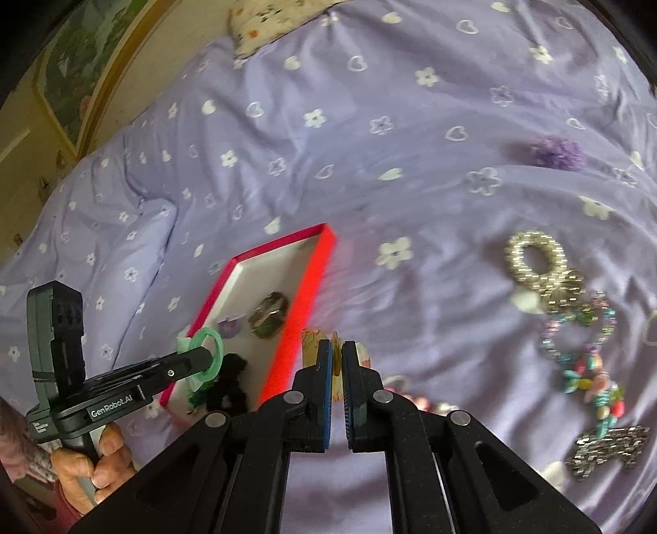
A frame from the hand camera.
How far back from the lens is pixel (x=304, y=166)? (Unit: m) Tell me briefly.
In this image, the depth of pixel (x=304, y=166) is roughly 0.480 m.
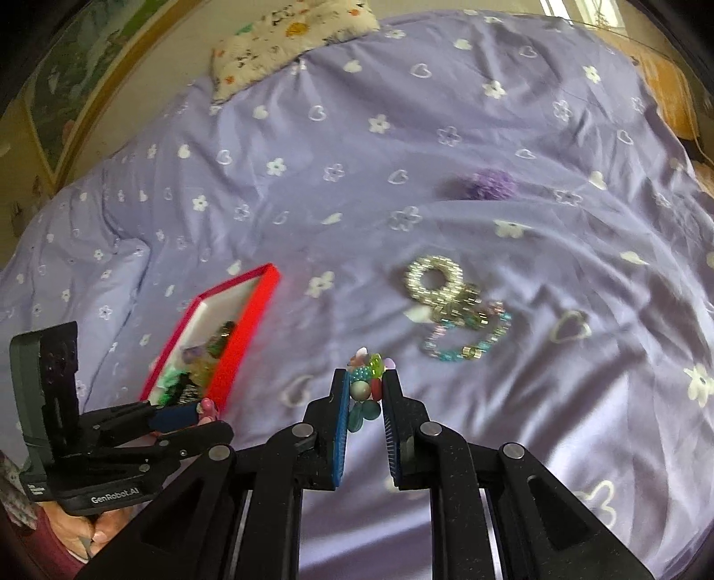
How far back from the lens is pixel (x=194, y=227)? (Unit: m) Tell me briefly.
In this image, the depth of pixel (x=194, y=227) is roughly 0.611 m.
